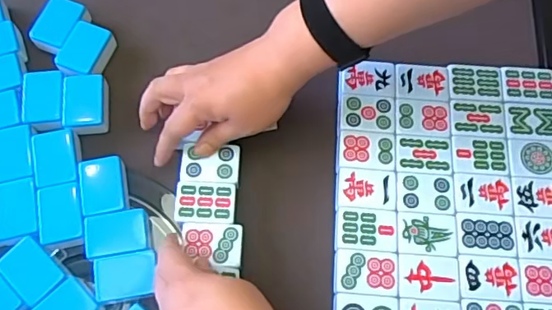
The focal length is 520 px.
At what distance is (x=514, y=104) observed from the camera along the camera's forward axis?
50.7 centimetres

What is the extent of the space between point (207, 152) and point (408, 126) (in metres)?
0.19

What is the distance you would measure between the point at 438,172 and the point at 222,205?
19.9 cm

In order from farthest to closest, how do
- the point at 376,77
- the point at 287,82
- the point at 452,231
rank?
the point at 376,77
the point at 452,231
the point at 287,82

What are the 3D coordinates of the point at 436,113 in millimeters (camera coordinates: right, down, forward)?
(153, -39, 500)

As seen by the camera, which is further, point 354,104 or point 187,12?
point 187,12

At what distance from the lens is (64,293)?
43.3 cm

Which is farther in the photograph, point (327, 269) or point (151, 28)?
point (151, 28)

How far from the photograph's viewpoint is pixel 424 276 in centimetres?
44.8

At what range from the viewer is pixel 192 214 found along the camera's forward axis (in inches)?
18.06

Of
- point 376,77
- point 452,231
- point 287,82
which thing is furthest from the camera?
point 376,77

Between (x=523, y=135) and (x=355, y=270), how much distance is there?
0.681 feet

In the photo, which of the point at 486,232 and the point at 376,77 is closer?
the point at 486,232

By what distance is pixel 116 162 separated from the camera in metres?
0.47

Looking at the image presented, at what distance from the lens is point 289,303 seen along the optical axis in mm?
472

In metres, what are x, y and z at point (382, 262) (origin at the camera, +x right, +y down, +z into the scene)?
(0.092, 0.092, 0.451)

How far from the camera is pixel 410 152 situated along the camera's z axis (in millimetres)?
487

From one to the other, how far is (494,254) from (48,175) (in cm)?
39.7

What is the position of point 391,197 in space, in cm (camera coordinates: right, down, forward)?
(10.4, 3.8, 47.1)

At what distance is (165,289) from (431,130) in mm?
281

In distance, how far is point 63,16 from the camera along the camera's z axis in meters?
0.52

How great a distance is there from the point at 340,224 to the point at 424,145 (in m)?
0.11

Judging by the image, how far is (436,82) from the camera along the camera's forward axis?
20.11 inches
